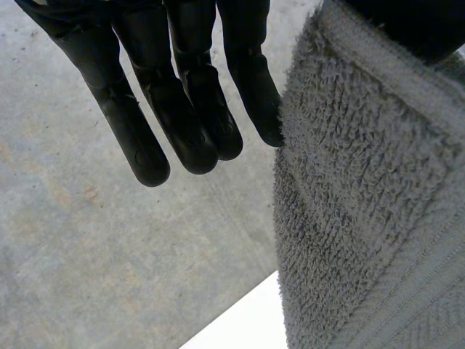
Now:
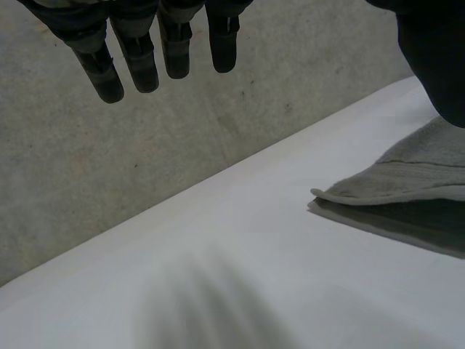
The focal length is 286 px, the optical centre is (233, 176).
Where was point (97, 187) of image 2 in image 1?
[148, 323]
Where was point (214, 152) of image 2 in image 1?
[250, 267]
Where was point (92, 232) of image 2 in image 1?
out of view
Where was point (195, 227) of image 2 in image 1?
out of view
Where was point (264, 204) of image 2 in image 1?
out of view
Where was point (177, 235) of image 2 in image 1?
out of view
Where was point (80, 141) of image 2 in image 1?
[129, 284]
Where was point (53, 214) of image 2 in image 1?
out of view
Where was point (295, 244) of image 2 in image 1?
out of view
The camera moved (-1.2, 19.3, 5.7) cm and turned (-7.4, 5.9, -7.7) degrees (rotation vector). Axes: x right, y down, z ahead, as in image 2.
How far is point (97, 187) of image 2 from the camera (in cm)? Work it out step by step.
In image 1: (148, 323)
Lens distortion: small
Corrected for the turn = (148, 323) rotated by (7.4, -5.9, 7.7) degrees = (104, 270)
Disparity in y = 270 - 187 = 83 px
Pixels from centre = 270 - 176 = 94 px
Depth = (focal length × move down - pixels from centre × move ahead) / disparity = (286 × 19.3 - 94 × 5.7) / 83 = (5519.8 - 535.8) / 83 = 4984 / 83 = 60.0 cm
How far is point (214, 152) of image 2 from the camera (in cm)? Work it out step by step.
In image 1: (250, 267)
Lens distortion: small
Corrected for the turn = (250, 267) rotated by (7.4, -5.9, 7.7) degrees = (211, 227)
Disparity in y = 227 - 152 = 75 px
Pixels from centre = 227 - 176 = 51 px
Depth = (focal length × move down - pixels from centre × move ahead) / disparity = (286 × 19.3 - 51 × 5.7) / 75 = (5519.8 - 290.7) / 75 = 5229.1 / 75 = 69.7 cm
